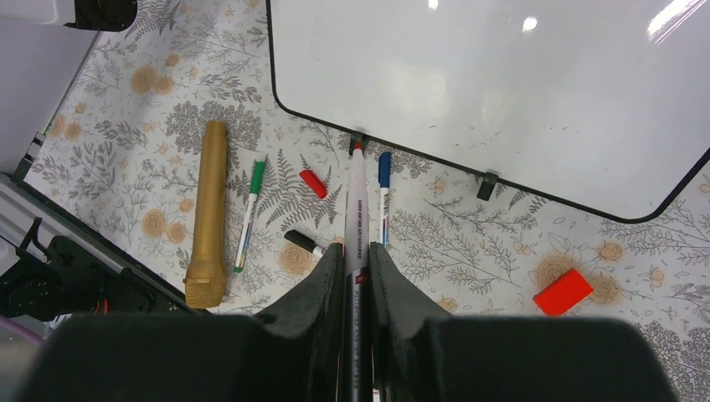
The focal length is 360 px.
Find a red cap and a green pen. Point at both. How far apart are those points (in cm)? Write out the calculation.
Red cap: pixel (306, 175), depth ≈ 44.1 cm
Green pen: pixel (257, 175), depth ≈ 45.8 cm
Gap across the image ≈ 6.5 cm
Depth gap = 45.8 - 44.1 = 1.7 cm
Straight-line distance = sqrt(gap across the image^2 + depth gap^2) = sqrt(6.5^2 + 1.7^2) = 6.7 cm
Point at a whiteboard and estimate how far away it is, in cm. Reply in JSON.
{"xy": [546, 91], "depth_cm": 30.7}
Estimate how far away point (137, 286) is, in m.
0.483
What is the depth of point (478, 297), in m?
0.385
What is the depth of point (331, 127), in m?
0.453
